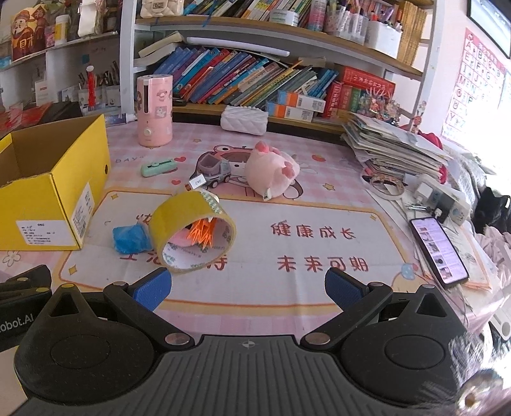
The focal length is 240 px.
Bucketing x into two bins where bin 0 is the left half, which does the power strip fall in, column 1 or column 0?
column 1
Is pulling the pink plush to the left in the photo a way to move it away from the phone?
yes
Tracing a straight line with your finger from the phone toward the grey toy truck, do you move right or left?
left
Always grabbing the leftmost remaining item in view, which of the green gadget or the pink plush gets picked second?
the pink plush
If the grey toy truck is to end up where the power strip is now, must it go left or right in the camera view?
right
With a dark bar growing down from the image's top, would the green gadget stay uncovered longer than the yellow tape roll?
no
